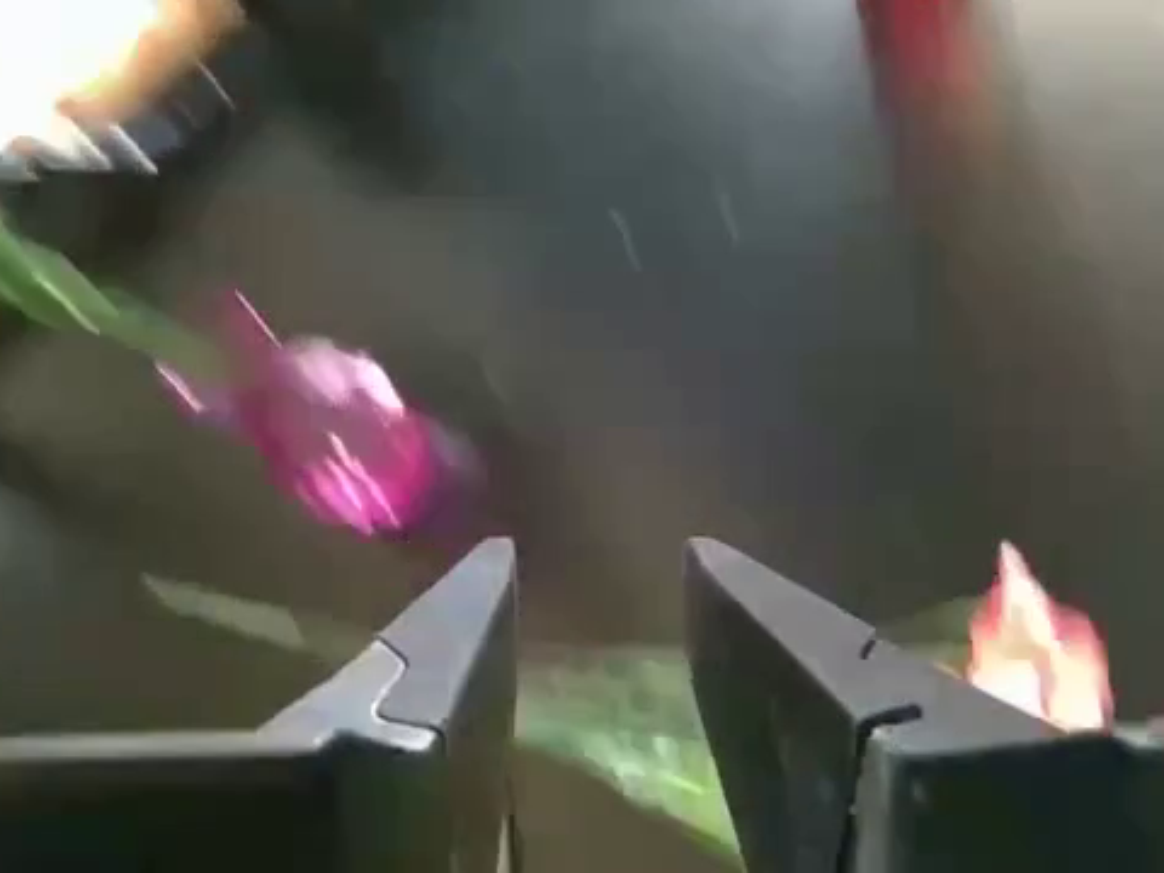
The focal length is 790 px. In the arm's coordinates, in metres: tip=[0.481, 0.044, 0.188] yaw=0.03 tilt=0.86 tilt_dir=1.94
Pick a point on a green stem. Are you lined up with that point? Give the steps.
Green stem: at (614, 714)
Where the gripper would land if lowered straight down: (771, 706)
Gap right in the picture ≈ -0.054 m
Gap up in the picture ≈ 0.000 m
Picture right, in the arm's axes = (cos(yaw), sin(yaw)) = (cos(0.03), sin(0.03)) = (1.000, 0.030)
Picture up, in the arm's axes = (-sin(yaw), cos(yaw)) = (-0.030, 1.000)
Move = gap right × picture right + gap up × picture up = -0.054 × (1.000, 0.030) + 0.000 × (-0.030, 1.000) = (-0.054, -0.002) m
New position = tip + move = (0.481, 0.044) + (-0.054, -0.002) = (0.427, 0.042) m
Length of the move = √((-0.054)² + (-0.002)²) = 0.054 m
Lined up (within 0.02 m)? 0.054 ≥ 0.02, so no
